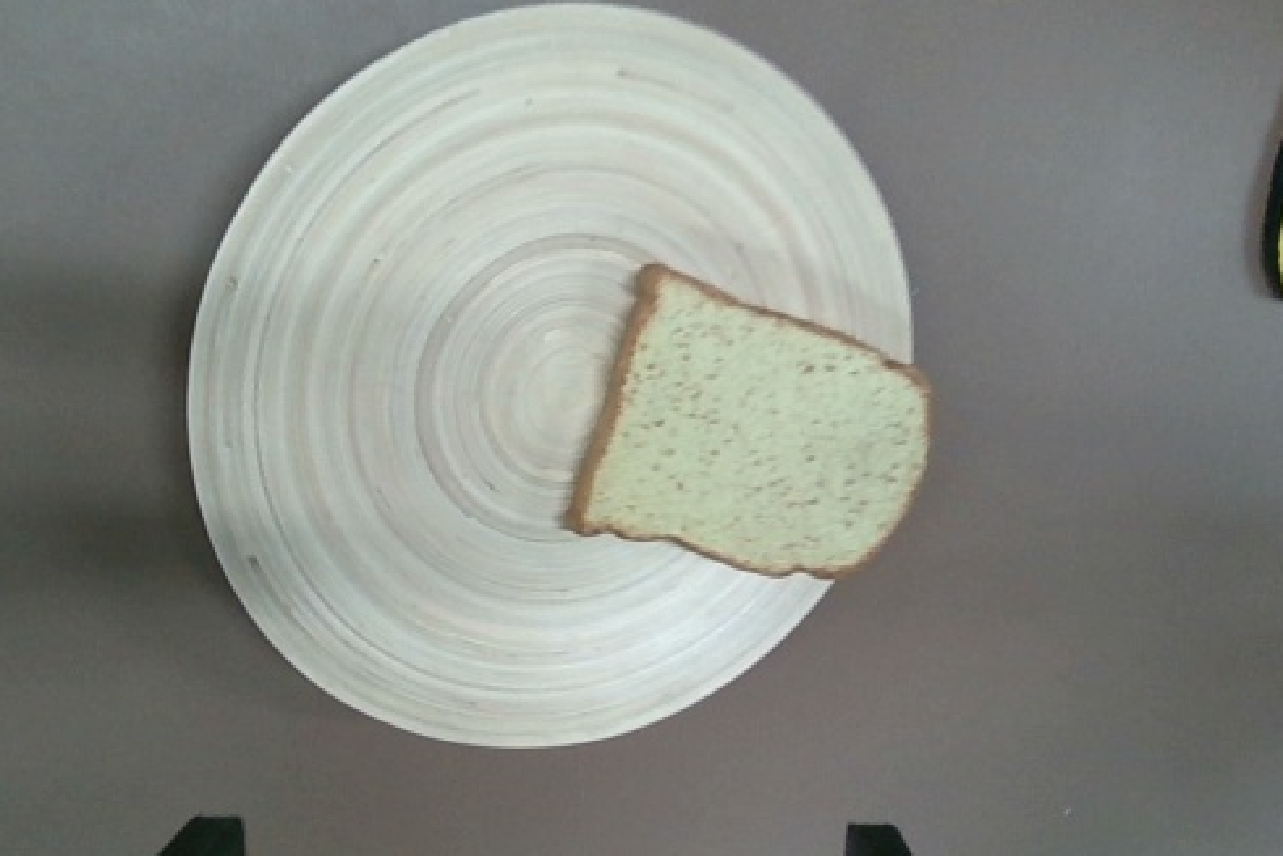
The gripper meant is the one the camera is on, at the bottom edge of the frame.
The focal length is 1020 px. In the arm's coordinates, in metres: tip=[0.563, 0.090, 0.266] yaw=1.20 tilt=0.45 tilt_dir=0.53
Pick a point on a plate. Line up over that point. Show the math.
Plate: at (433, 252)
Spot straight below the gripper: (348, 408)
Gap right in the image ≈ 0.039 m
Gap up in the image ≈ 0.055 m
Image right, in the arm's axes = (cos(yaw), sin(yaw)) = (cos(1.20), sin(1.20)) = (0.362, 0.932)
Image up, in the arm's axes = (-sin(yaw), cos(yaw)) = (-0.932, 0.362)
Move = gap right × image right + gap up × image up = 0.039 × (0.362, 0.932) + 0.055 × (-0.932, 0.362) = (-0.037, 0.056) m
Goal = tip + move = (0.563, 0.090) + (-0.037, 0.056) = (0.526, 0.146) m
Length of the move = √((-0.037)² + 0.056²) = 0.067 m
Lined up to begin with (within 0.02 m)? 0.067 ≥ 0.02, so no
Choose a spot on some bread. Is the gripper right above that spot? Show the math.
Bread: at (758, 441)
Spot straight below the gripper: (348, 408)
Gap right in the image ≈ 0.163 m
Gap up in the image ≈ -0.030 m
Image right, in the arm's axes = (cos(yaw), sin(yaw)) = (cos(1.20), sin(1.20)) = (0.362, 0.932)
Image up, in the arm's axes = (-sin(yaw), cos(yaw)) = (-0.932, 0.362)
Move = gap right × image right + gap up × image up = 0.163 × (0.362, 0.932) + (-0.030) × (-0.932, 0.362) = (0.087, 0.141) m
Goal = tip + move = (0.563, 0.090) + (0.087, 0.141) = (0.650, 0.231) m
Length of the move = √(0.087² + 0.141²) = 0.166 m
Lined up (within 0.02 m)? 0.166 ≥ 0.02, so no
